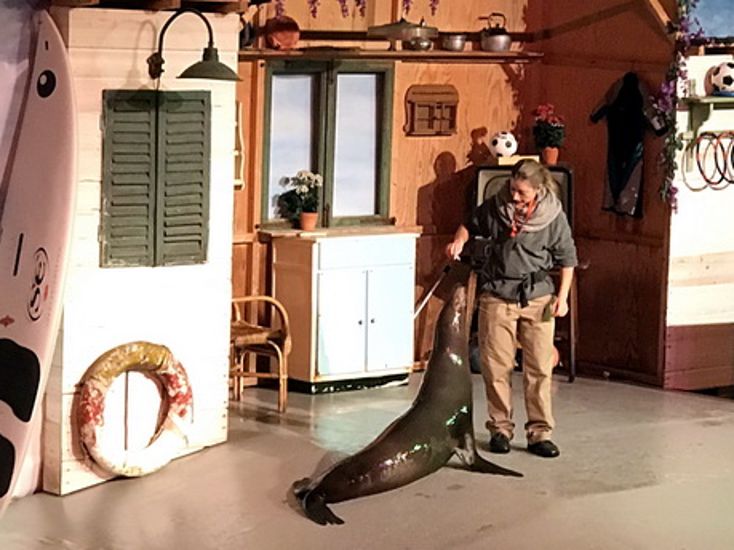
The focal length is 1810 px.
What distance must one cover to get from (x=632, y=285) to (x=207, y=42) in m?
3.83

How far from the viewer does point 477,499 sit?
888cm

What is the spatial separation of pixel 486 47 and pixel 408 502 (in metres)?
4.00

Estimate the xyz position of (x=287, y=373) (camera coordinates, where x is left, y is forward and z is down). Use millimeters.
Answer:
(485, 10999, 599)

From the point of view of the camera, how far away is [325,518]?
8592 mm

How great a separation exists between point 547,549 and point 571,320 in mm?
3994

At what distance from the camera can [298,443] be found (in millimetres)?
9933

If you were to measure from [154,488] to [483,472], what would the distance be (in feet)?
5.57

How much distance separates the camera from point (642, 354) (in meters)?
11.9

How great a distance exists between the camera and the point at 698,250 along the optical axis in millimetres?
11607

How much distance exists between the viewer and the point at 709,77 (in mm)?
11391

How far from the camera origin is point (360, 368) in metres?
11.2

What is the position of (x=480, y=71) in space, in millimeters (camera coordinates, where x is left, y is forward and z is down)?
(-766, 12200, -1372)

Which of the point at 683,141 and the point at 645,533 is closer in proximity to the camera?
the point at 645,533

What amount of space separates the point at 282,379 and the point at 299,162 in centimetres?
153

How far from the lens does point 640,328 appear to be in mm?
11893

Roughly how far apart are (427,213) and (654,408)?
6.92 feet

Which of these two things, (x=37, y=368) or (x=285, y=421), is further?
(x=285, y=421)

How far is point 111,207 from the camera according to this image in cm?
913

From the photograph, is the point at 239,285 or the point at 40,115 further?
the point at 239,285

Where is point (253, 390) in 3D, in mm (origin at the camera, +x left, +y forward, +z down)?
(706, 11268, 723)
